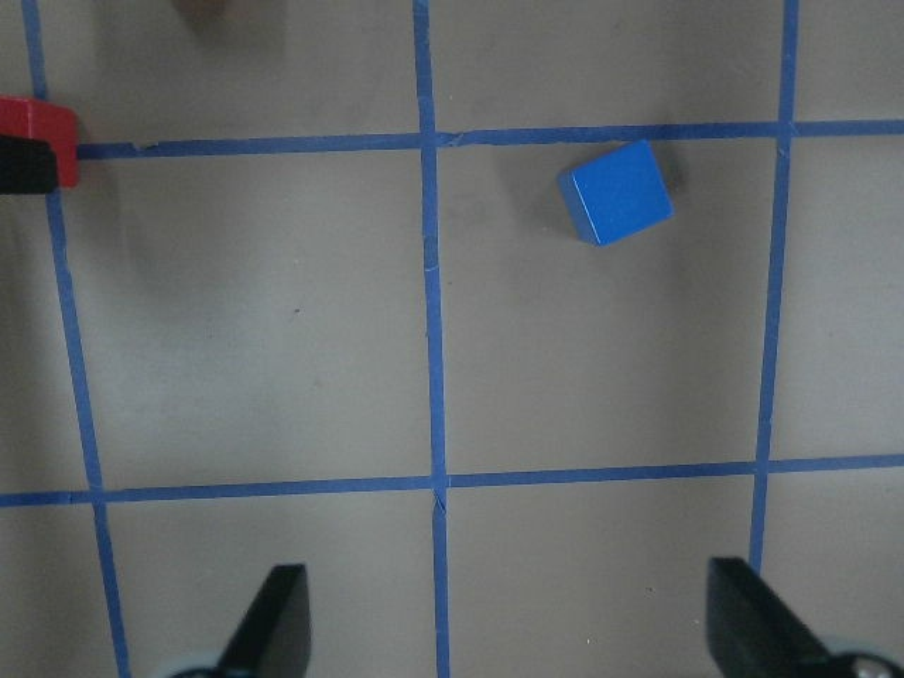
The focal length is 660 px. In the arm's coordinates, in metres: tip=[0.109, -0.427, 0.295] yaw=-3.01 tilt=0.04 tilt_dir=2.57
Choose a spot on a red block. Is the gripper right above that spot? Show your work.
Red block: at (30, 119)
Going straight down, the gripper lands at: (459, 362)
Error right in the image ≈ -0.242 m
Error up in the image ≈ 0.158 m
Image right, in the arm's axes = (cos(yaw), sin(yaw)) = (cos(-3.01), sin(-3.01)) = (-0.991, -0.131)
Image up, in the arm's axes = (-sin(yaw), cos(yaw)) = (0.131, -0.991)
Move = error right × image right + error up × image up = -0.242 × (-0.991, -0.131) + 0.158 × (0.131, -0.991) = (0.261, -0.125) m
Goal = tip + move = (0.109, -0.427) + (0.261, -0.125) = (0.370, -0.552) m
Length of the move = √(0.261² + (-0.125)²) = 0.289 m
Lined up (within 0.02 m)? 0.289 ≥ 0.02, so no
